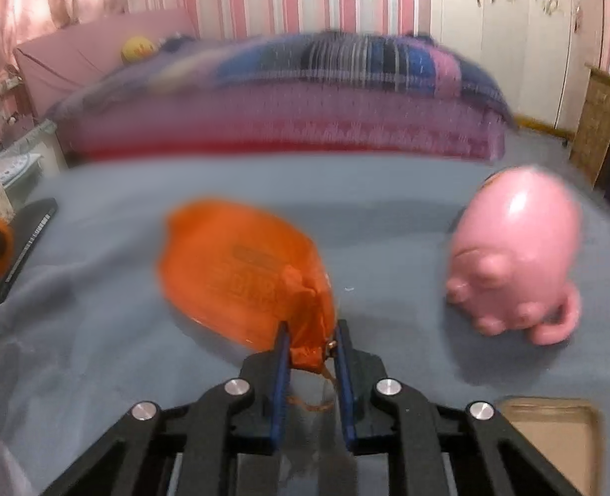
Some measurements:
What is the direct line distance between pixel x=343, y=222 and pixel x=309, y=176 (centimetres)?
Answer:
about 6.1cm
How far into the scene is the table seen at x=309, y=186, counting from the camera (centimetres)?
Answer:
about 23.3cm
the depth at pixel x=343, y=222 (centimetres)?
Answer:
about 20.5cm
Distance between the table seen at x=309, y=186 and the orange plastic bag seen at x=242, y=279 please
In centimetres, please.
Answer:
about 11.1cm
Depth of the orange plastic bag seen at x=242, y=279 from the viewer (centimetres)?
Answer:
about 14.7cm
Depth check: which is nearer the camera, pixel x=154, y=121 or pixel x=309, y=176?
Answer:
pixel x=309, y=176
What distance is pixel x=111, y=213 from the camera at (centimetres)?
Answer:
about 23.3cm
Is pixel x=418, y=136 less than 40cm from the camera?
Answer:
no
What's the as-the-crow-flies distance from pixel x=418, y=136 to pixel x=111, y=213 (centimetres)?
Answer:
about 93.9cm
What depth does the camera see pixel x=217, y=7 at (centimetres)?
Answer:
about 223.9cm
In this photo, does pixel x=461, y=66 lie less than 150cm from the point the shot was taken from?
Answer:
yes
